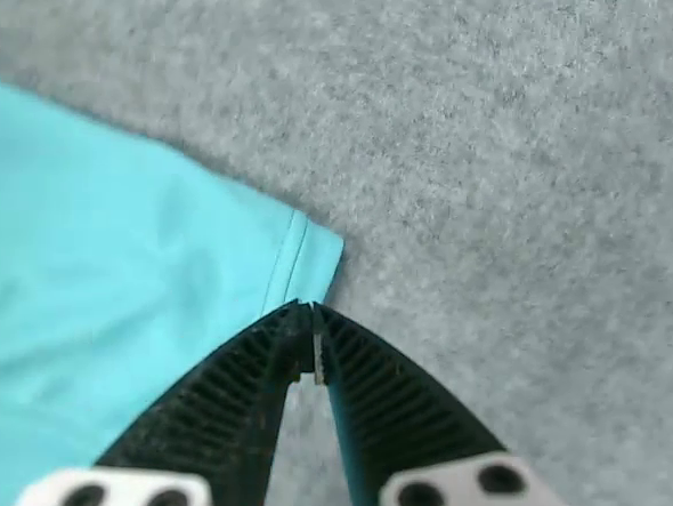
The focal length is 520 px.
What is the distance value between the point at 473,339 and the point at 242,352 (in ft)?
0.525

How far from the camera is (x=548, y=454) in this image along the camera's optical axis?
26.1cm

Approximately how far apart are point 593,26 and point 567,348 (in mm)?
150

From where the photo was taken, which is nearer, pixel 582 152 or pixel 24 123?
pixel 24 123

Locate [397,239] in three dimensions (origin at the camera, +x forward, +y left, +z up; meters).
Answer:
(0.233, -0.028, 0.006)

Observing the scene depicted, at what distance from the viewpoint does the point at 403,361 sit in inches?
4.29

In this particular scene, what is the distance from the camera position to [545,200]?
239 mm

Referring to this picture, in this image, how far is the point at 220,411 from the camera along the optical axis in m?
0.094

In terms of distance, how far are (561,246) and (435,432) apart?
0.182 metres

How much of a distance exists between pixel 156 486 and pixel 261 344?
44 millimetres

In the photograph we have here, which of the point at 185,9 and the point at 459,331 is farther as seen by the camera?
the point at 459,331

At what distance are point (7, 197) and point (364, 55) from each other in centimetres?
15.6

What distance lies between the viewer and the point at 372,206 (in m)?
0.229

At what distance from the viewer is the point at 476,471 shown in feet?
0.255

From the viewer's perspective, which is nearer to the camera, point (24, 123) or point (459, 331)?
point (24, 123)

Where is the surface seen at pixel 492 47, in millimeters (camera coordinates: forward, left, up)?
(225, -68, 90)

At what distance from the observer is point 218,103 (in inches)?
8.39

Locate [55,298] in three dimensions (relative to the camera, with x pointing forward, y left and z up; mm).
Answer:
(218, 117, -19)

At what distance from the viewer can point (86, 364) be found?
0.224 meters

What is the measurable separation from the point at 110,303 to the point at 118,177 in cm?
5.3

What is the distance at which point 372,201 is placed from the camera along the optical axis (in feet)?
0.750
